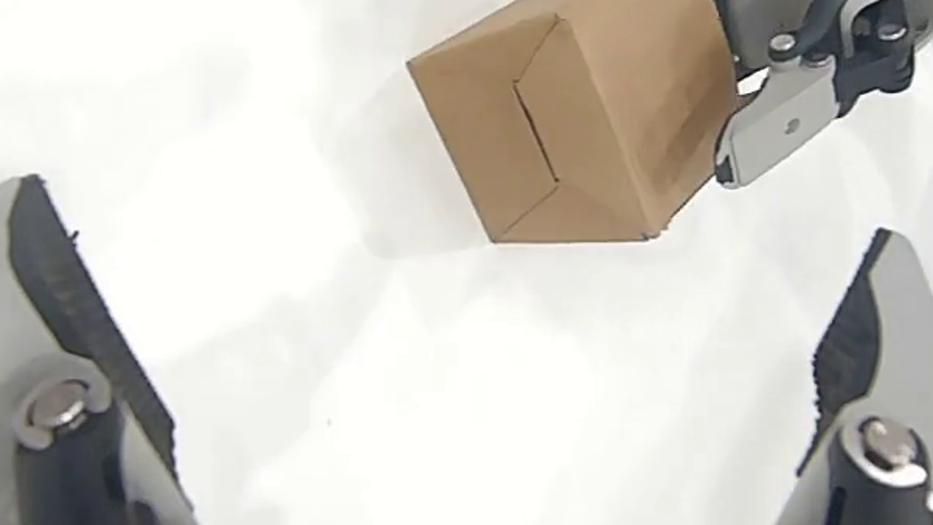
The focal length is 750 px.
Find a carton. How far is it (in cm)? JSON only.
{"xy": [556, 101], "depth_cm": 24.1}
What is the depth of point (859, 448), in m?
0.083
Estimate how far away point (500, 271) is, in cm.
30.4
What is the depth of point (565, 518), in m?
0.324
